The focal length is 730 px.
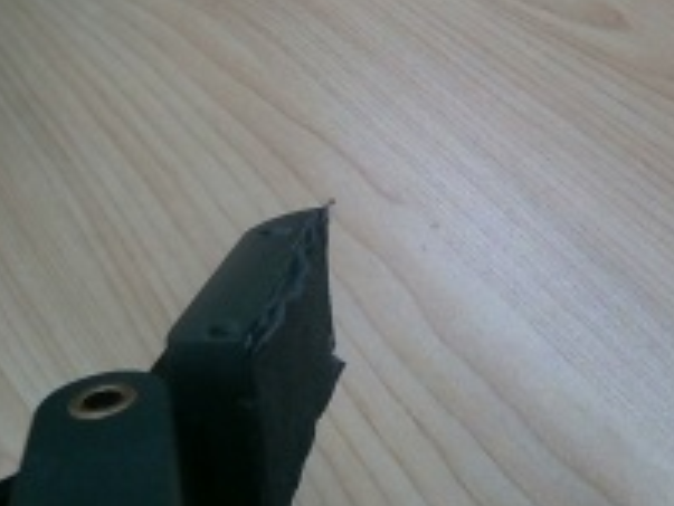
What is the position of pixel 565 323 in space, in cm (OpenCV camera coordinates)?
(6.0, 1.8, 18.4)

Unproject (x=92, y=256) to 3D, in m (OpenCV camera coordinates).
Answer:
(-0.073, 0.001, 0.239)

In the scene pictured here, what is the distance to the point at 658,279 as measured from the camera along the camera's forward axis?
7.14 inches

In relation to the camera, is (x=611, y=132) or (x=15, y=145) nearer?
(x=611, y=132)

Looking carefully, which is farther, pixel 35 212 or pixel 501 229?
pixel 35 212

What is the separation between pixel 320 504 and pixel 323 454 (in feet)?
0.039

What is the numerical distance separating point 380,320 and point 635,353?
0.223 ft

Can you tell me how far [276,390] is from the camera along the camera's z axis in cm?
7.9

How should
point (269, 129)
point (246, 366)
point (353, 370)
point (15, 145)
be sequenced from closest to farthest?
point (246, 366) < point (353, 370) < point (269, 129) < point (15, 145)

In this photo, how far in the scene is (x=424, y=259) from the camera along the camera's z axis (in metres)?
0.205

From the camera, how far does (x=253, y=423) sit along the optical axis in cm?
7.4

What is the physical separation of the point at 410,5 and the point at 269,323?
0.650ft

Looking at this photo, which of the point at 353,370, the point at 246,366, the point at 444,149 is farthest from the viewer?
the point at 444,149

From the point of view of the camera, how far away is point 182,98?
0.850 feet

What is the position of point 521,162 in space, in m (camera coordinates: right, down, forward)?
(0.055, -0.027, 0.209)

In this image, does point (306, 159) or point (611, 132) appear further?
point (306, 159)

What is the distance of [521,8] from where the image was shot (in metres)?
0.235

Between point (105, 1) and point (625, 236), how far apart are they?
0.711 ft

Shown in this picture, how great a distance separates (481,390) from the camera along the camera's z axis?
18.3 centimetres

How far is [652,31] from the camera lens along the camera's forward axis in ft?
0.709

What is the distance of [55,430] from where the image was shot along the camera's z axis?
6.8 centimetres

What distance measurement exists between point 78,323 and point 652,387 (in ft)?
0.533

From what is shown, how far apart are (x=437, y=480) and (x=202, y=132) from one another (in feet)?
0.452
